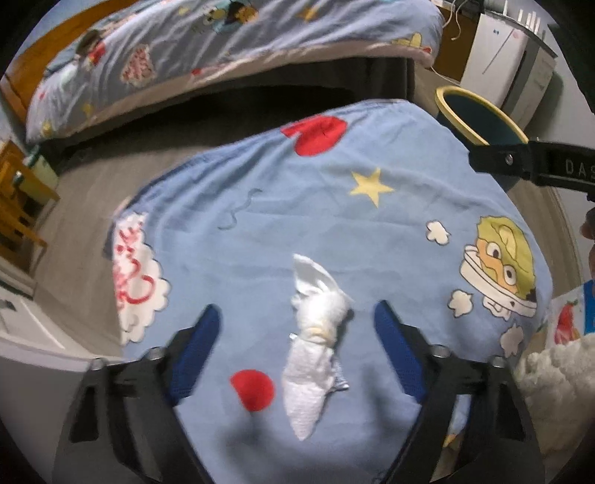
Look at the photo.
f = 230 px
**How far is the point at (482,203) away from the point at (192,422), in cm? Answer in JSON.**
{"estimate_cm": 40.2}

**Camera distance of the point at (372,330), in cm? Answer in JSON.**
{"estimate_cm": 17.8}

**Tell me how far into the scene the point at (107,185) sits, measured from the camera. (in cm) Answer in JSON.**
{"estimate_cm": 60.4}

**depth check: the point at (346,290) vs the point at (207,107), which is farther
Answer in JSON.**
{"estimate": "point at (207,107)"}

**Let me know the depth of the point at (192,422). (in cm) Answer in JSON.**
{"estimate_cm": 13.9}

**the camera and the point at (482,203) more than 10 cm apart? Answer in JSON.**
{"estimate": true}

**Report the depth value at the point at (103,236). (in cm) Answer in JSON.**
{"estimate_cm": 51.1}

